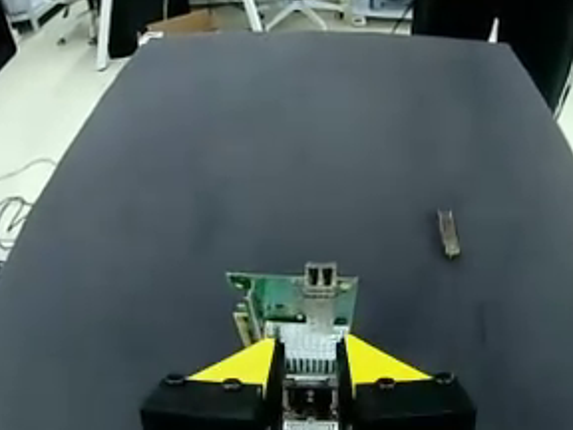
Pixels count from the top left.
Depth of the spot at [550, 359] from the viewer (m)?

around 0.288 m

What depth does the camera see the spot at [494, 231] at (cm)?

around 38.0 cm

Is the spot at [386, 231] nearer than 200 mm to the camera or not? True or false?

false

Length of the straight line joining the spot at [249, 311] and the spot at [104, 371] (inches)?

around 7.5 in

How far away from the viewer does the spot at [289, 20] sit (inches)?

around 94.3 in

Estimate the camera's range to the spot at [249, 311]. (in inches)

around 8.8 in

